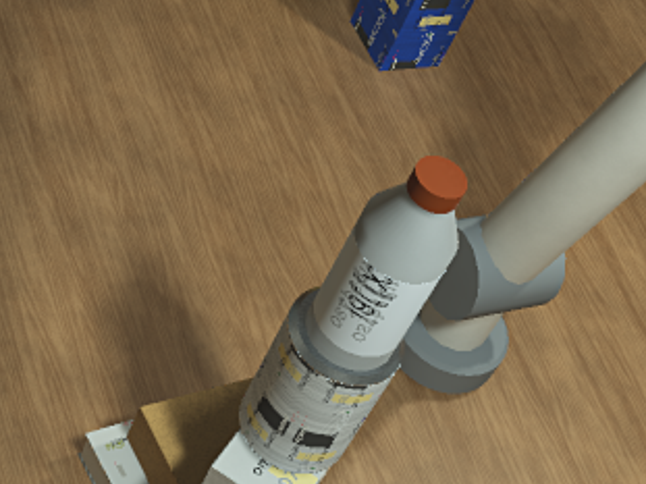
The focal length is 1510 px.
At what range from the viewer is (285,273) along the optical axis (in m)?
1.28

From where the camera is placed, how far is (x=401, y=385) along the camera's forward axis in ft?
4.08

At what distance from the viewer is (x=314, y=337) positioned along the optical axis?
885 millimetres

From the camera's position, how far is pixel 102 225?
1246mm

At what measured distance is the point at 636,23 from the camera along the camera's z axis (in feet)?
5.54

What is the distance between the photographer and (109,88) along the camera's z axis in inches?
53.06

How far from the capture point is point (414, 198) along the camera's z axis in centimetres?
80.1

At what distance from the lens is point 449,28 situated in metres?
1.48

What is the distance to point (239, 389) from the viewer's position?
109.8cm
